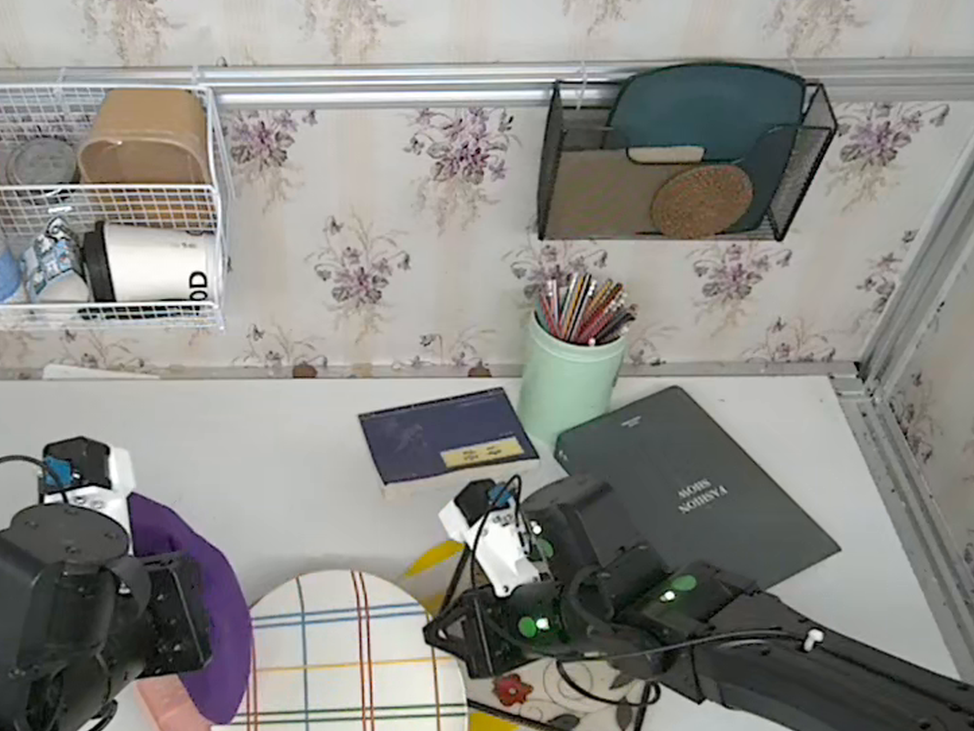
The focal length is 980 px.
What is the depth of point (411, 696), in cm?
84.1
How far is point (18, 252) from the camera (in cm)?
95.3
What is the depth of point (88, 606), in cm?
46.6
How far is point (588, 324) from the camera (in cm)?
110.5
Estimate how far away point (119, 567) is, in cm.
46.9
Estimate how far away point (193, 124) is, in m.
0.914
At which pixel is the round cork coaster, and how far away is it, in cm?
(695, 201), 99.6 cm
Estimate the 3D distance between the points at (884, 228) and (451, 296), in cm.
49.5
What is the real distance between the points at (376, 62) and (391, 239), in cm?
21.5
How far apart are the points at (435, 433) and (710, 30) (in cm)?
50.7
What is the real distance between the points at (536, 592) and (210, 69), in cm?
61.3
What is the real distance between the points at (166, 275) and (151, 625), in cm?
48.1
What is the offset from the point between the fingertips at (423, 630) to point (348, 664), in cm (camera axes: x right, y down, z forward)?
-6.5, 3.4, 2.9
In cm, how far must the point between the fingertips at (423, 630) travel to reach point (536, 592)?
13.5
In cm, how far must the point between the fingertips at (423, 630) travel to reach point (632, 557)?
22.7
